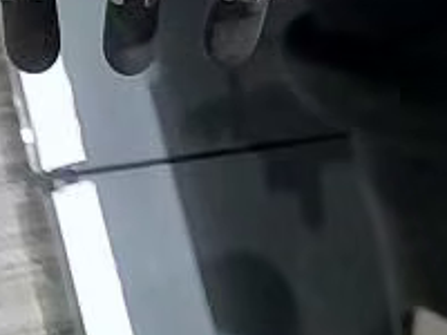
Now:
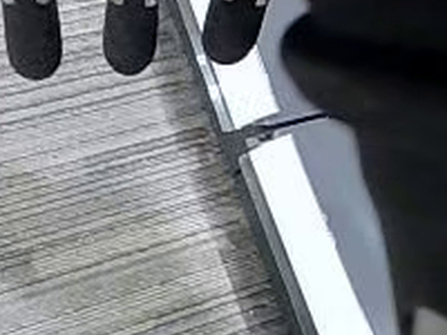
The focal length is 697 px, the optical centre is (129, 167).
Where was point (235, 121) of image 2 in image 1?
[44, 164]
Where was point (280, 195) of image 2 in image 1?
[76, 238]
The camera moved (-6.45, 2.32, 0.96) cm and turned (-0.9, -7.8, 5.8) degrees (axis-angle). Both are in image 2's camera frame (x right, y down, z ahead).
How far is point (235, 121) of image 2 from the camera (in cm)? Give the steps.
In image 1: (44, 164)
Lens distortion: small
Corrected for the turn = (44, 164) rotated by (0.9, 7.8, -5.8) degrees = (139, 157)
Shift in x = 139 - 235 = -96 px
Pixels from centre = 139 - 129 = 10 px
Depth = (focal length · move right - pixels from centre · move ahead) / shift = (697 · (-6.45) - 10 · 0.96) / (-96) = (-4495.65 - 9.6) / (-96) = -4505.25 / (-96) = 46.9 cm
